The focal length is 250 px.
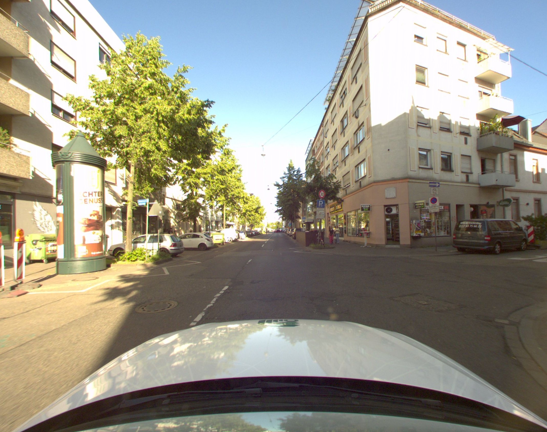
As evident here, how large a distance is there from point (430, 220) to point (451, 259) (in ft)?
27.8

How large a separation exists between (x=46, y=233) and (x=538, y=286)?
20.4 meters

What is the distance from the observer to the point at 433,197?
14.8 m

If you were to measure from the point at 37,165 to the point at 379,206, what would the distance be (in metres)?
20.1

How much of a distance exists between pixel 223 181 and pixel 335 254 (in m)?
12.2

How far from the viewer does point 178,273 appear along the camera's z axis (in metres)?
9.18

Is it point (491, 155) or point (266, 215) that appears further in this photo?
point (266, 215)

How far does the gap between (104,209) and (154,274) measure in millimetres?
3479

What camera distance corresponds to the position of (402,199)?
1642 cm

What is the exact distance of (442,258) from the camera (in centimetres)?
1191

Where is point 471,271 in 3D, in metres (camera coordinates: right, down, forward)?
(6.70, 1.87, 8.33)

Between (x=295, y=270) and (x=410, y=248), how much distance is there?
10619mm

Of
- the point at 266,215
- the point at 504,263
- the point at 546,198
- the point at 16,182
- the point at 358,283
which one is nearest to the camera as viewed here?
the point at 358,283

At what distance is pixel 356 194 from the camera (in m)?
21.1

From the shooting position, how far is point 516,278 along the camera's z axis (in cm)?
728

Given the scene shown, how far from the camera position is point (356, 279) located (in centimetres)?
740

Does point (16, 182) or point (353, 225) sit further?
point (353, 225)

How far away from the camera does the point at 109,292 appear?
21.1 ft

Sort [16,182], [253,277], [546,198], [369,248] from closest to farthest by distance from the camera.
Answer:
[253,277] → [16,182] → [369,248] → [546,198]

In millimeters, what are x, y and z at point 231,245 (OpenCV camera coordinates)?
(-4638, 3292, 27523)

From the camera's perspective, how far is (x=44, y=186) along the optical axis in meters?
13.5

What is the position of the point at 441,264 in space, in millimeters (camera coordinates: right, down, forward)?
(6852, 1949, 10024)

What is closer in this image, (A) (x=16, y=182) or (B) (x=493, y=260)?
(B) (x=493, y=260)
